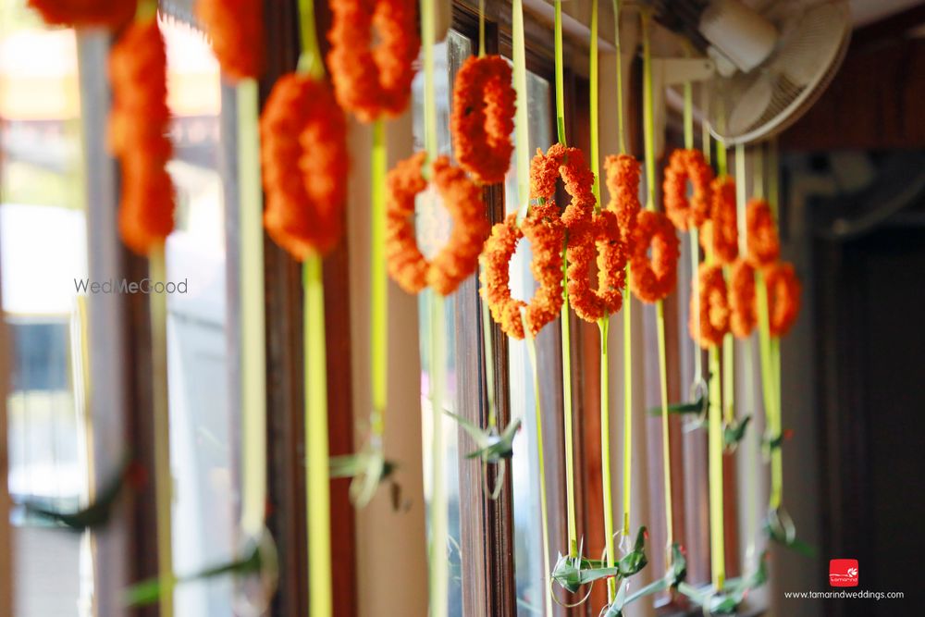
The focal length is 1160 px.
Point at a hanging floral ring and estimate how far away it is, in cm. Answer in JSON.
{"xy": [304, 166], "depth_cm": 92.9}
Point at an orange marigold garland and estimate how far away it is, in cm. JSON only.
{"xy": [141, 135], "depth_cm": 86.7}
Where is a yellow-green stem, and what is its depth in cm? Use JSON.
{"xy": [715, 475], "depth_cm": 172.0}
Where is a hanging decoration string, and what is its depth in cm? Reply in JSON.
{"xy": [252, 309], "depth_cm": 95.3}
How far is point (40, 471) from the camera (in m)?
1.026
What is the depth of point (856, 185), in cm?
237.9
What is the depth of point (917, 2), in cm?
205.2
